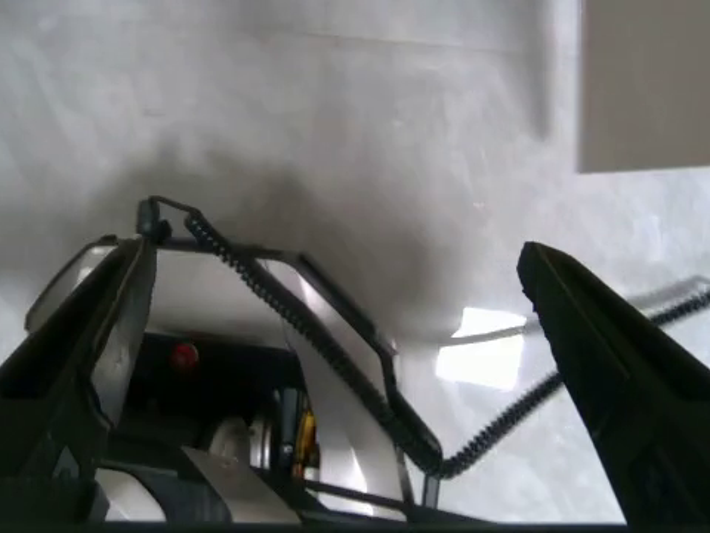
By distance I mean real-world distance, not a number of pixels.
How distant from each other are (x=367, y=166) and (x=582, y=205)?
300 millimetres

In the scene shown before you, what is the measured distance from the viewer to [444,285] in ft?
2.390

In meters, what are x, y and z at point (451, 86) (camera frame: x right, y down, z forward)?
(0.133, -0.250, 0.688)

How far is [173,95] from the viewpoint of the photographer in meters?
0.725

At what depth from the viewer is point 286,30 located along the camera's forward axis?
0.689 m

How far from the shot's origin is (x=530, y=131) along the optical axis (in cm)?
69.2

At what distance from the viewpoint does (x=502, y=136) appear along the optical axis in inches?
27.32

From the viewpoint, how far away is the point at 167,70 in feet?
2.361

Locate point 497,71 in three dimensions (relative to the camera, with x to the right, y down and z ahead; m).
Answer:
(0.193, -0.266, 0.683)

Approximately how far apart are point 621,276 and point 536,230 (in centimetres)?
13.2

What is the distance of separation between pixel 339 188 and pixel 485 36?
0.285 metres

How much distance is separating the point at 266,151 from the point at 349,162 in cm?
12.7

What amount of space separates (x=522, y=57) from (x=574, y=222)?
237 mm

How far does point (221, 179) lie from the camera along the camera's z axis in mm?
737

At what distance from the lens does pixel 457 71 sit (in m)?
0.684

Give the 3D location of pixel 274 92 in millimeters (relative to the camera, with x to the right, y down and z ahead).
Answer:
(-121, -258, 710)

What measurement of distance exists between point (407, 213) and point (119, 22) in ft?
1.735

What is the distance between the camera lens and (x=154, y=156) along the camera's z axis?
0.743 m
